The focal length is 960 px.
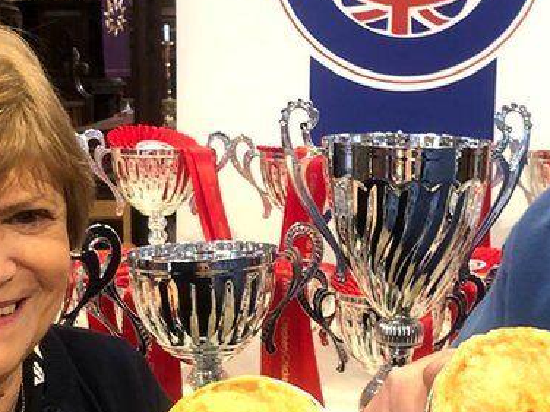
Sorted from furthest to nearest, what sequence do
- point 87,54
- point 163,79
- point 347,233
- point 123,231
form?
point 87,54 > point 163,79 > point 123,231 > point 347,233

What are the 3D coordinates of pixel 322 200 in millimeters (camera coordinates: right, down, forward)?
(108, -11, 2146)

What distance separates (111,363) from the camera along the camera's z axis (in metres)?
1.51

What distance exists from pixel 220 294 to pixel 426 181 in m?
0.36

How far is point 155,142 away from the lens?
2345mm

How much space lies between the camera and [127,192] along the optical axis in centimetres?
236

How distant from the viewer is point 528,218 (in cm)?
143

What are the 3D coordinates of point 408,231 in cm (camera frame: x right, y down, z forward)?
(21, 4, 145)

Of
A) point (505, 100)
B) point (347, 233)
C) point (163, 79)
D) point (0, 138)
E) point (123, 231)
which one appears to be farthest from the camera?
point (163, 79)

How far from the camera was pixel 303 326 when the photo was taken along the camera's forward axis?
6.41ft

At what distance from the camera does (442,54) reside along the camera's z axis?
8.88 ft

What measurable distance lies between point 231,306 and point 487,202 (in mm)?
539

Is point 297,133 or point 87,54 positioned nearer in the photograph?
point 297,133

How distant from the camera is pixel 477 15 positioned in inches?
106

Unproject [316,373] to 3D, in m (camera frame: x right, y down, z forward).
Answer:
(0.09, 0.35, 1.97)

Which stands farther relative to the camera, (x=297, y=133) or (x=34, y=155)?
(x=297, y=133)

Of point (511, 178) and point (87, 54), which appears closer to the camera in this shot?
point (511, 178)

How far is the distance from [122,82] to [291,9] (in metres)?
7.57

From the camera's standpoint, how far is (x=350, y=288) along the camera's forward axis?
1.81 metres

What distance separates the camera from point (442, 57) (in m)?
2.71

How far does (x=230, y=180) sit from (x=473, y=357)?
195 cm

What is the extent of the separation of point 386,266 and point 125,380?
1.45 feet

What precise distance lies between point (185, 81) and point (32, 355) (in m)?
1.52
